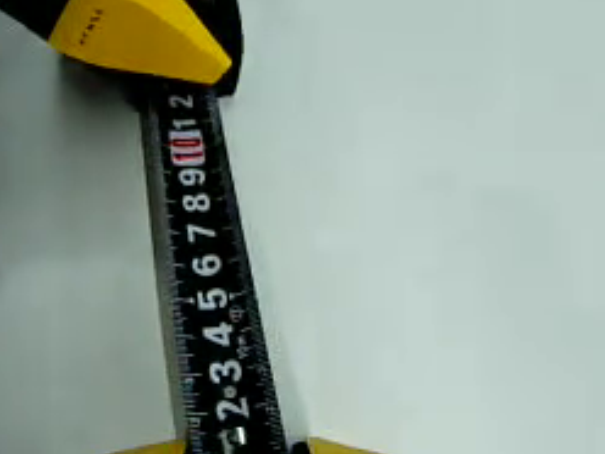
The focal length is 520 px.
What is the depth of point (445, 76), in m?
0.186
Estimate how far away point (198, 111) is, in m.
0.169
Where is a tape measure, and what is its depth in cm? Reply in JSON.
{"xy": [223, 377], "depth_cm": 11.3}
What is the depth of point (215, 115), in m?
0.168
